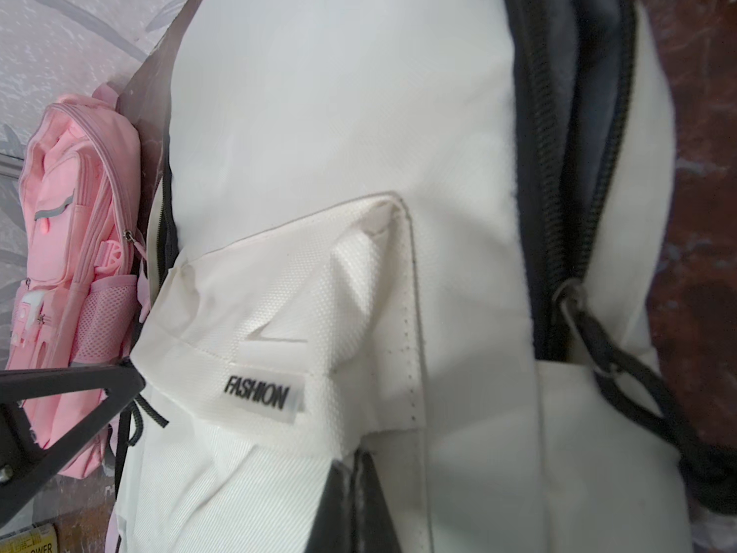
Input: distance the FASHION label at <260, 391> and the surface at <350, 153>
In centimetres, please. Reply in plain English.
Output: Taking depth into account, the FASHION label at <260, 391> and the surface at <350, 153> are 9.2 cm apart.
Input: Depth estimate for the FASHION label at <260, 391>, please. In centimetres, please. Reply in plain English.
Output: The distance from the camera to the FASHION label at <260, 391> is 12.2 cm.
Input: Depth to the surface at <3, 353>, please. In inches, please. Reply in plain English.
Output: Measured from the camera, the surface at <3, 353> is 21.9 in away.
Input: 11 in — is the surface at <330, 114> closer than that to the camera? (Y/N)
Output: Y
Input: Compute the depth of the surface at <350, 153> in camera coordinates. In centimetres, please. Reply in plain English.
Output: The camera is separated from the surface at <350, 153> by 13.3 cm.
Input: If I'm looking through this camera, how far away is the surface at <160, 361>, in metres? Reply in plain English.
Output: Measured from the camera, the surface at <160, 361> is 0.175 m away.
